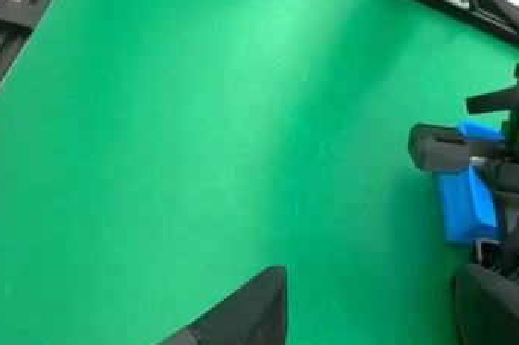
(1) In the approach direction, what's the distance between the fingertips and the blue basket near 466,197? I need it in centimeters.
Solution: About 30.7 cm along the axis.
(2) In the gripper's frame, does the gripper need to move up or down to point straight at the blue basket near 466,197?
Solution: Go down.
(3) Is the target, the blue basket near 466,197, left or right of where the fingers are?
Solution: Easy: right.
